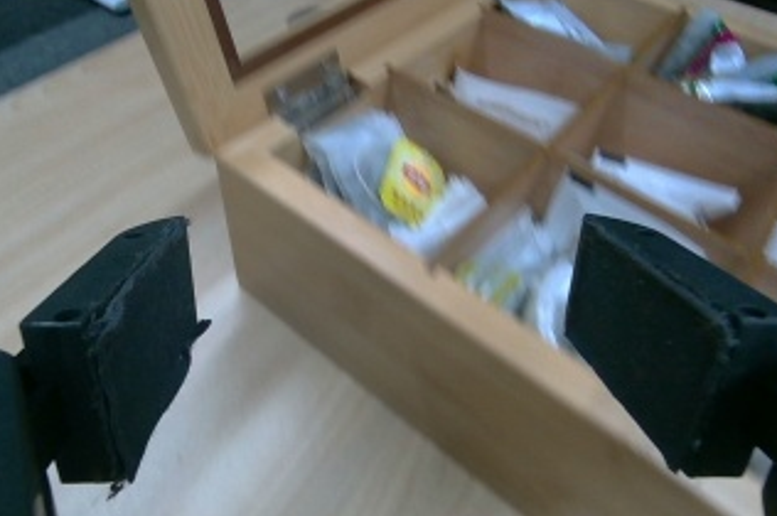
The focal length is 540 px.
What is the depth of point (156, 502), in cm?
17.8
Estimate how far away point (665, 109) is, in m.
0.214
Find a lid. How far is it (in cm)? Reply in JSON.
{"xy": [229, 50], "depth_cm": 17.2}
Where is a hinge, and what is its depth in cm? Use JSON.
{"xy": [315, 92], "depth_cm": 19.8}
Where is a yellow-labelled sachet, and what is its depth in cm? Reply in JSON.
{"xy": [414, 178], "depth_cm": 20.3}
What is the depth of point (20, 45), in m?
1.463
